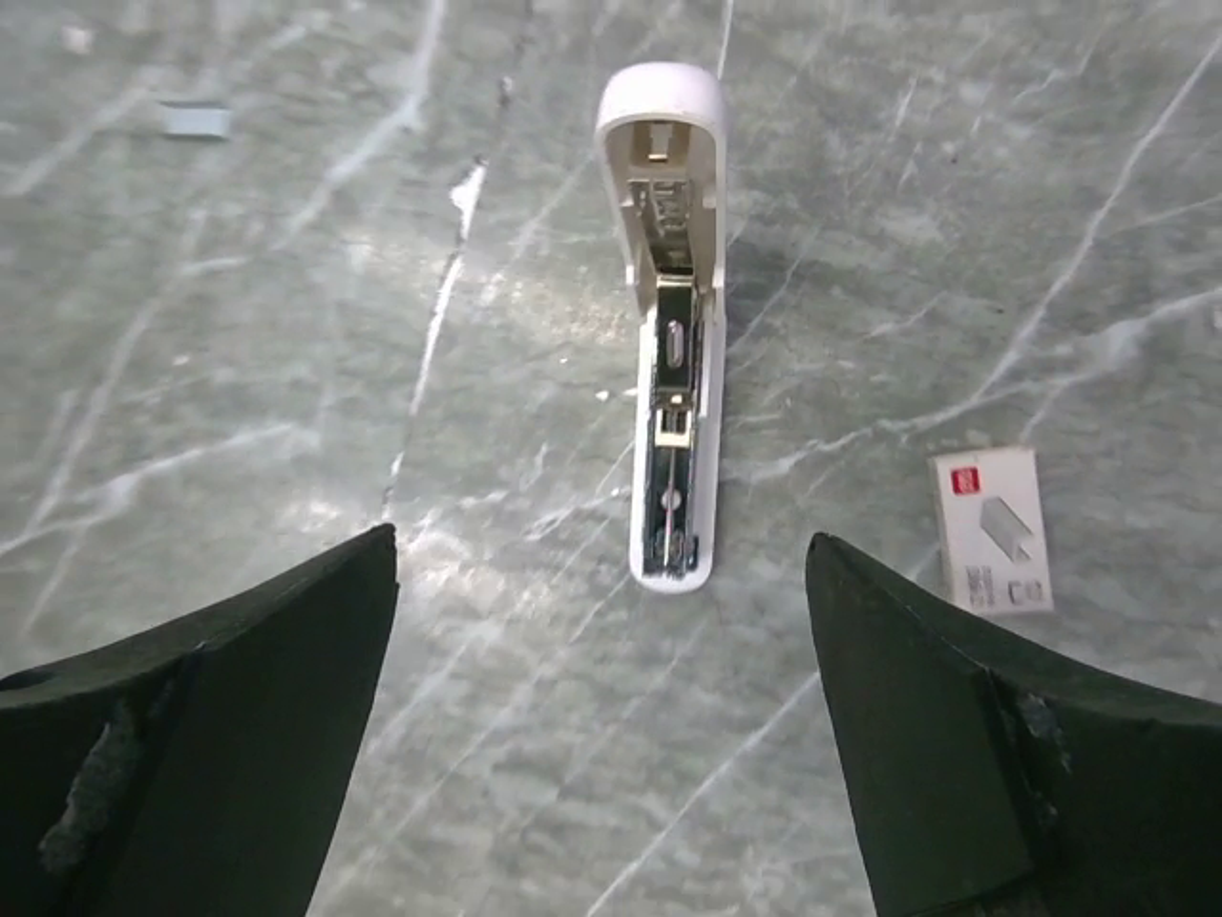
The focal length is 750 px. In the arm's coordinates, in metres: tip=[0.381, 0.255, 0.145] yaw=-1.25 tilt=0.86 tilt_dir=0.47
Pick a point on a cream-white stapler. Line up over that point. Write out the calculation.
Cream-white stapler: at (671, 287)
Where the gripper would land: (666, 499)
Error right in the picture ≈ 0.005 m
Error up in the picture ≈ 0.066 m
Picture right, in the arm's axes = (cos(yaw), sin(yaw)) = (cos(-1.25), sin(-1.25)) = (0.315, -0.949)
Picture up, in the arm's axes = (-sin(yaw), cos(yaw)) = (0.949, 0.315)
Move = error right × picture right + error up × picture up = 0.005 × (0.315, -0.949) + 0.066 × (0.949, 0.315) = (0.064, 0.016) m
Target = tip + move = (0.381, 0.255) + (0.064, 0.016) = (0.445, 0.271) m
Length of the move = √(0.064² + 0.016²) = 0.066 m
Lined up to begin with (within 0.02 m)? 0.066 ≥ 0.02, so no
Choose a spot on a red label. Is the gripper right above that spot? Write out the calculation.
Red label: at (965, 480)
Where the gripper would land: (666, 499)
Error right in the picture ≈ 0.097 m
Error up in the picture ≈ 0.007 m
Picture right, in the arm's axes = (cos(yaw), sin(yaw)) = (cos(-1.25), sin(-1.25)) = (0.315, -0.949)
Picture up, in the arm's axes = (-sin(yaw), cos(yaw)) = (0.949, 0.315)
Move = error right × picture right + error up × picture up = 0.097 × (0.315, -0.949) + 0.007 × (0.949, 0.315) = (0.037, -0.090) m
Target = tip + move = (0.381, 0.255) + (0.037, -0.090) = (0.418, 0.165) m
Length of the move = √(0.037² + (-0.090)²) = 0.097 m
Lined up (within 0.02 m)? 0.097 ≥ 0.02, so no
